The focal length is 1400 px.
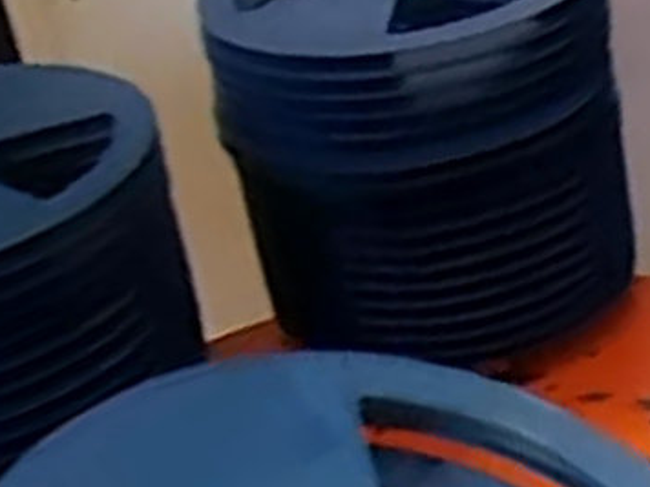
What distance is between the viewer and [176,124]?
4.837 ft

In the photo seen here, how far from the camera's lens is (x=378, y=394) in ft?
2.083

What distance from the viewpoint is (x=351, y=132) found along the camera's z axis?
0.987 meters

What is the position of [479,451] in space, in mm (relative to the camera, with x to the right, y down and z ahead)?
(69, 93, 631)

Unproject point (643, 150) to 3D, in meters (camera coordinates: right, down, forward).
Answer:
(0.309, -0.090, 1.338)

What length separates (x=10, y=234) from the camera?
2.901 ft

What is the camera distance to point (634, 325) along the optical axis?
1147 millimetres

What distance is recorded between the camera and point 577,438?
0.627 metres

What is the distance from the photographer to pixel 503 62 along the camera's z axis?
0.986m

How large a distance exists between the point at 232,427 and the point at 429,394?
95 mm

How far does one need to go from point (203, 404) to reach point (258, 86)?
16.54 inches

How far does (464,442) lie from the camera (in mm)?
633

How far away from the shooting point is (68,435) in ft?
1.893

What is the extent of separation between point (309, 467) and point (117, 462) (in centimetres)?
7.7

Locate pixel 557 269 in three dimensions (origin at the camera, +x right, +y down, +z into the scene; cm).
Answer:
(18.2, 2.0, 108.7)
